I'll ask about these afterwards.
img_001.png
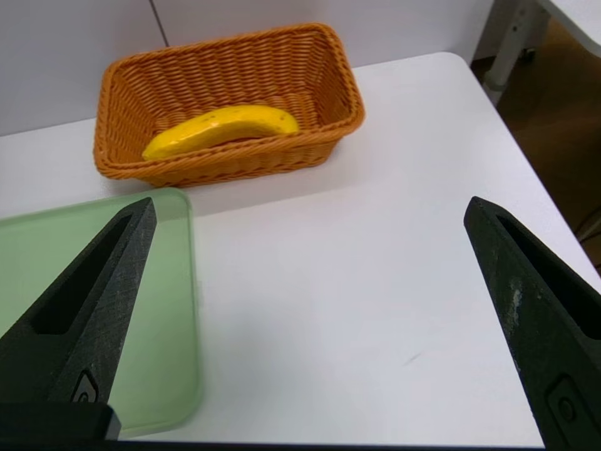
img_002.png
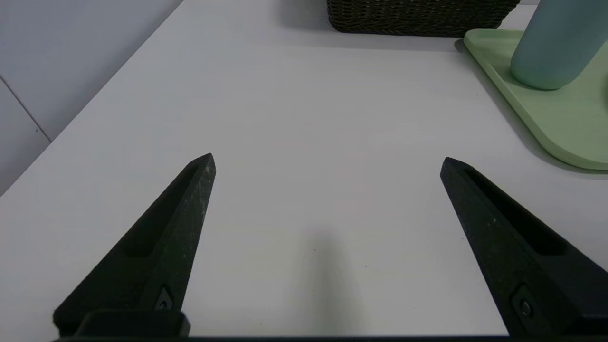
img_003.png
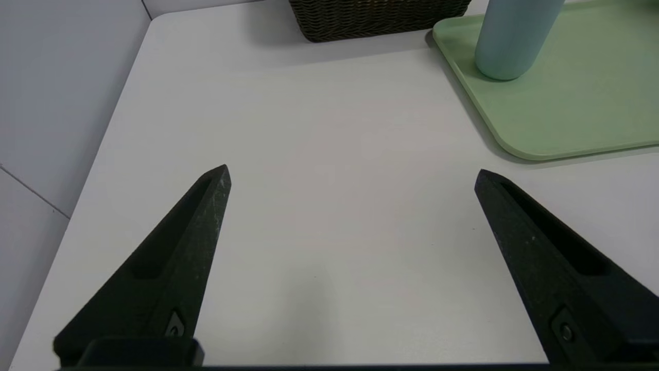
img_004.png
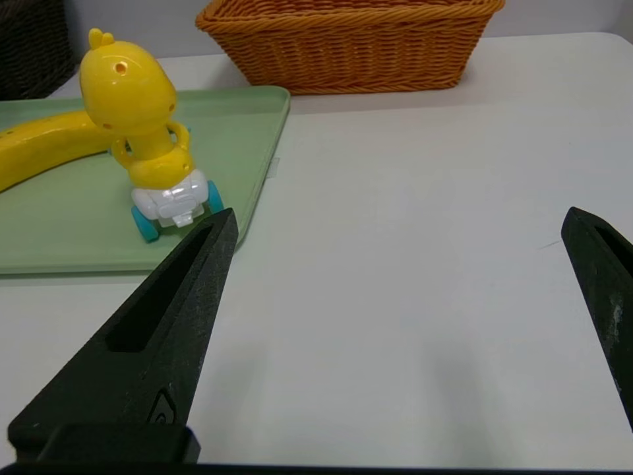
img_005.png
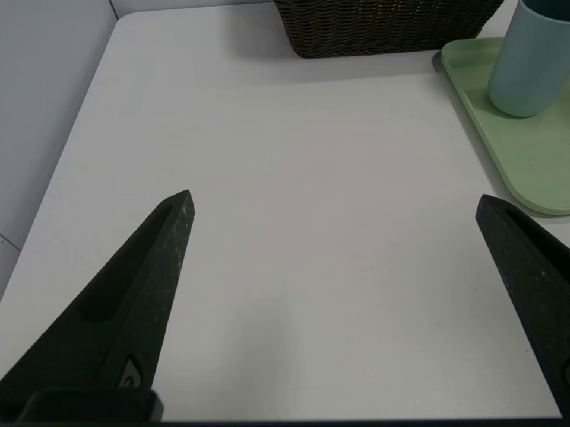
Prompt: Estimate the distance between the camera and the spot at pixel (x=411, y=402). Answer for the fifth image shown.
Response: Around 239mm.

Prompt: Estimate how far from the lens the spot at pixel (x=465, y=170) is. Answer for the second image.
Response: Around 113mm.

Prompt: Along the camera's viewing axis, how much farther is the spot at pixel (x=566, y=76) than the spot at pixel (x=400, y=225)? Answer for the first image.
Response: Around 1196mm.

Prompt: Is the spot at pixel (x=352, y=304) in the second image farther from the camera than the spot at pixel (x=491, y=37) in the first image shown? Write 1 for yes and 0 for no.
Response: 0

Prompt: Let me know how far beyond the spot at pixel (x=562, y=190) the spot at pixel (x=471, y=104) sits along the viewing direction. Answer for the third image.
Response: Around 79mm.

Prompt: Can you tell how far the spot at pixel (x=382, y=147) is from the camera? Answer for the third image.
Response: Around 346mm.

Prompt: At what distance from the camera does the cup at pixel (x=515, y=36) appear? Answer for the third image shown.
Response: Around 347mm.

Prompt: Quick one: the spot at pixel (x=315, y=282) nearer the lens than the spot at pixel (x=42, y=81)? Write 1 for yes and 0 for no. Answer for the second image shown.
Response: 1

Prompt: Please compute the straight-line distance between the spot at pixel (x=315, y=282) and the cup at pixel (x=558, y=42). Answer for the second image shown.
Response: Around 333mm.

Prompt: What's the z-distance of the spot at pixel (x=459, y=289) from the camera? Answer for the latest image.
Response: Around 282mm.

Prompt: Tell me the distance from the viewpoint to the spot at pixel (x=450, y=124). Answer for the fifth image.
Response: Around 392mm.

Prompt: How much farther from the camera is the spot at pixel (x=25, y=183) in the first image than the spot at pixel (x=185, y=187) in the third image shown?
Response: 189mm.

